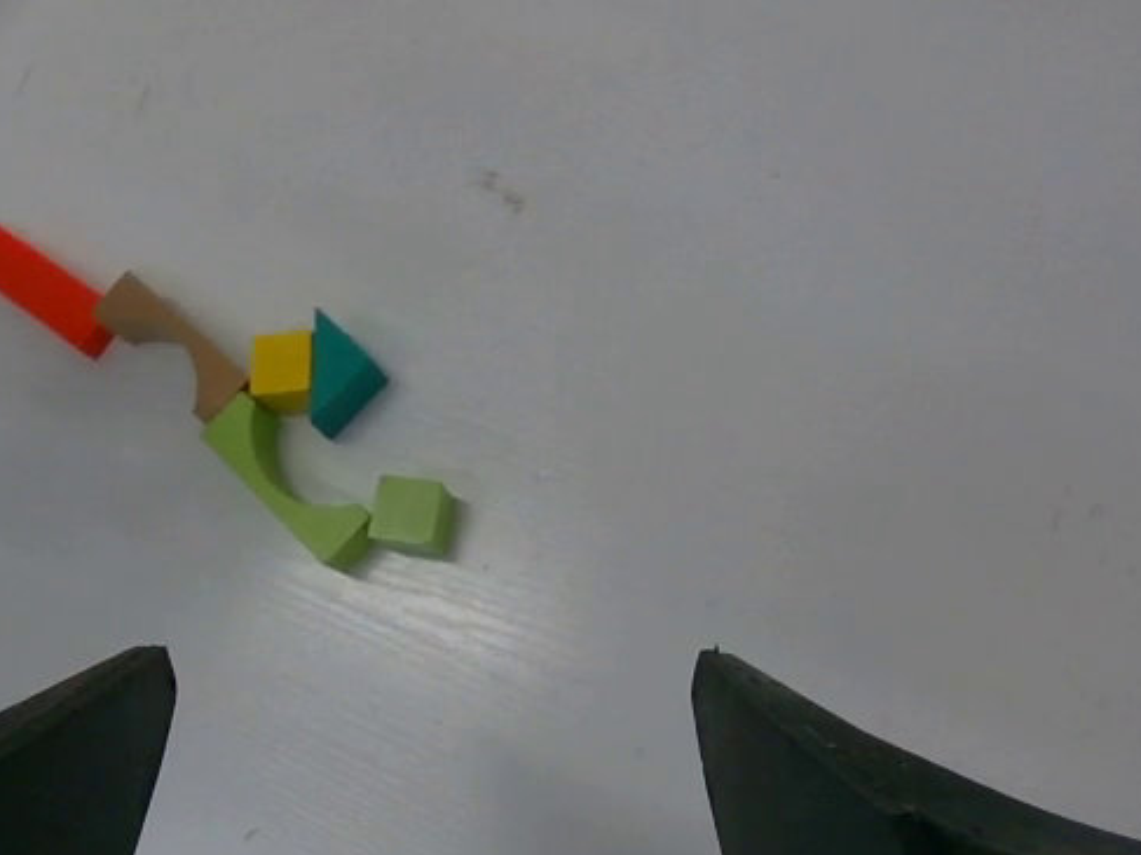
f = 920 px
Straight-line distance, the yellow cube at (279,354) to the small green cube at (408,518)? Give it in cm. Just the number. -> 8.5
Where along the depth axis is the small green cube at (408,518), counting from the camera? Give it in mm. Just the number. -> 334
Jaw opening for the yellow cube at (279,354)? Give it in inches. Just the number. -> 0.9
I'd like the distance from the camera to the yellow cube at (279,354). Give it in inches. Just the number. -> 14.0
